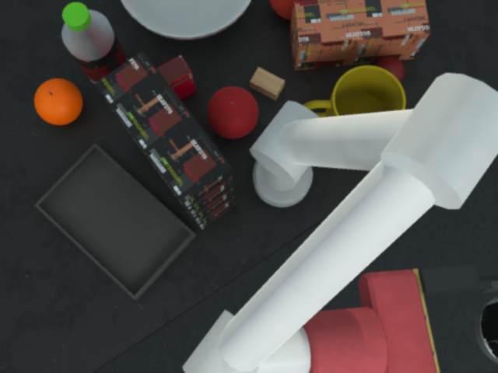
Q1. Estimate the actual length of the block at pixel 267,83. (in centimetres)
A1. About 4.1 cm

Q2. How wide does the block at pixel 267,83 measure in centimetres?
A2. About 2.8 cm

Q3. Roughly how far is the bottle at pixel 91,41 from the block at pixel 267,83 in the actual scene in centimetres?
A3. About 23.7 cm

